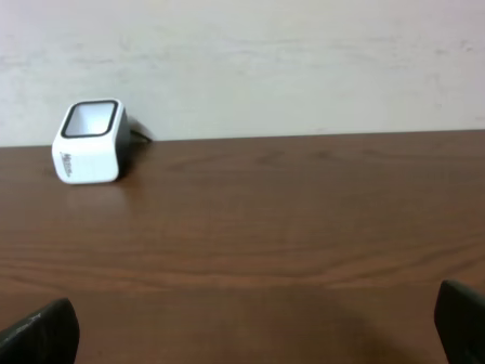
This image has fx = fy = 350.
How far does the white barcode scanner at column 92, row 139 sit from the gripper fingertips, in centimeters? Roughly is fine. Return JSON.
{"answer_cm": 45}
